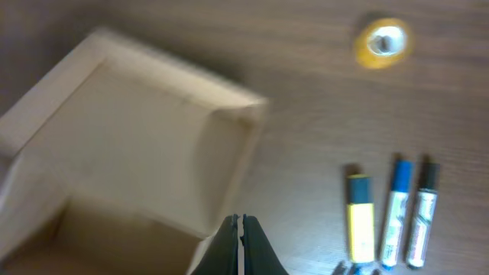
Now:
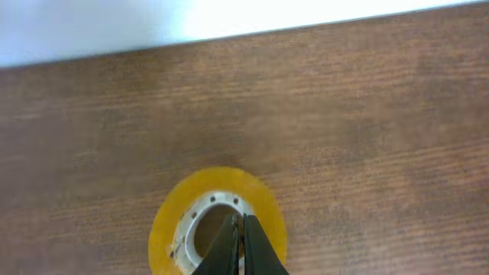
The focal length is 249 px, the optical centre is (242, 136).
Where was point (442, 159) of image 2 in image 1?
[466, 44]
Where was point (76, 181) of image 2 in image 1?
[328, 16]
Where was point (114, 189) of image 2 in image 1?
[343, 23]
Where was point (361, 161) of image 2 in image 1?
[437, 37]
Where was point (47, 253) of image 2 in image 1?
[316, 40]
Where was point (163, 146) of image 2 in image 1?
[365, 11]
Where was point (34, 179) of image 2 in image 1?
[311, 11]
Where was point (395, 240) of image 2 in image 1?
[438, 66]
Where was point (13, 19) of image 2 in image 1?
out of view
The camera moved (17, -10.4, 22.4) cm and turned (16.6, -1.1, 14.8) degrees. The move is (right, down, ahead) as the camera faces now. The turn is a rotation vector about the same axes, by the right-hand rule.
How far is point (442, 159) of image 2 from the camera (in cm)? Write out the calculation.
In image 1: (466, 44)
Lens distortion: small
With the camera's turn undone = (466, 44) rotated by (-16.6, 1.1, -14.8) degrees = (434, 69)
Shift in y = 69 - 159 = -90 px
Pixels from centre = 69 - 136 = -67 px
Depth = (focal length · move down - pixels from centre · move ahead) / shift = (249 · (-10.4) - (-67) · 22.4) / (-90) = (-2589.6 - (-1500.8)) / (-90) = -1088.8 / (-90) = 12.1 cm
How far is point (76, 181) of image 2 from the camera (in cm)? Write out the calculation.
In image 1: (328, 16)
Lens distortion: small
With the camera's turn undone = (328, 16) rotated by (-16.6, 1.1, -14.8) degrees = (303, 79)
Shift in x = 303 - 76 = 227 px
Pixels from centre = 303 - 242 = 61 px
Depth = (focal length · move right - pixels from centre · move ahead) / shift = (249 · 17 - 61 · 22.4) / 227 = (4233 - 1366.4) / 227 = 2866.6 / 227 = 12.6 cm
